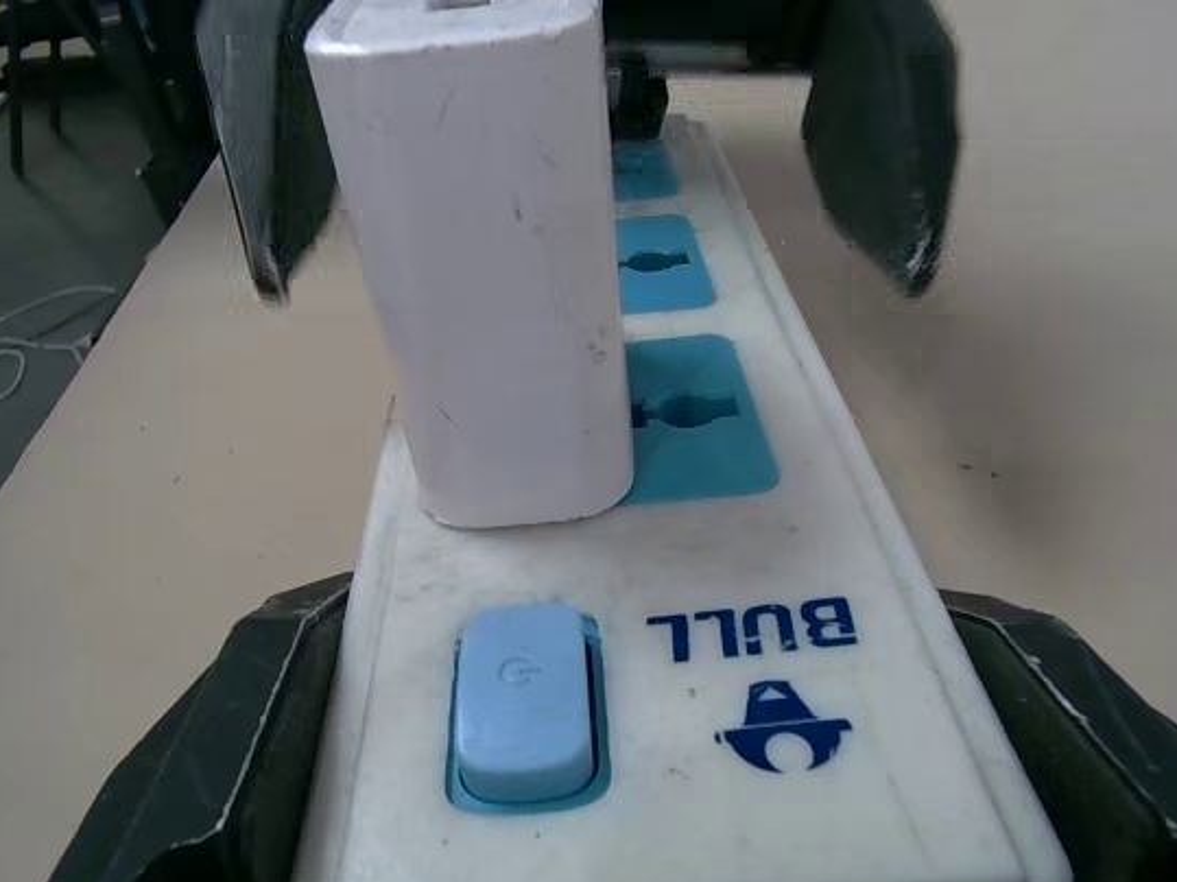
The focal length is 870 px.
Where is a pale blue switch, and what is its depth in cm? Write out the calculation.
Pixel: (520, 725)
Edges: (455, 709), (590, 698)
Size in pixels = sqrt((590 - 455)^2 + (709 - 698)^2) = 135 px
Physical size ≈ 1.1 cm
Depth = focal length * physical size / size in pixels = 870 * 1.1 / 135 = 7.1 cm
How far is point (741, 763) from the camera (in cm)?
6.7
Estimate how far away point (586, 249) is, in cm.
7.4
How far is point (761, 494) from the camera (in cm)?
8.9
